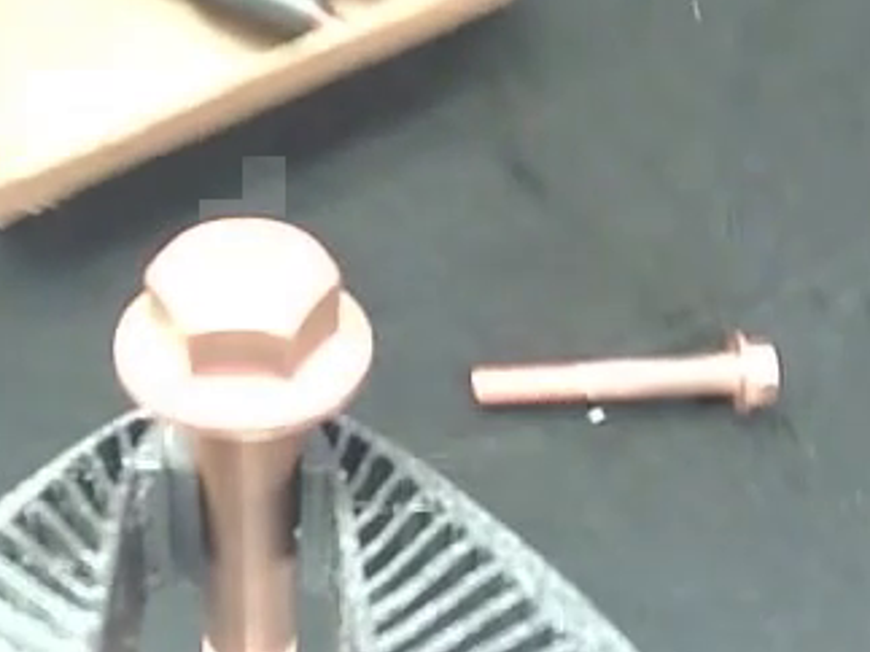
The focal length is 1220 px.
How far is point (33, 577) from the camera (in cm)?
9.6
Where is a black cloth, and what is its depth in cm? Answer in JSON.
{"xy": [860, 82], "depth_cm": 31.7}
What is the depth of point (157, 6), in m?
0.320
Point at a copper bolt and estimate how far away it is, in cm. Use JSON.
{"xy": [739, 373], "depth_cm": 30.5}
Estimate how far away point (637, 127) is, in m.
0.316
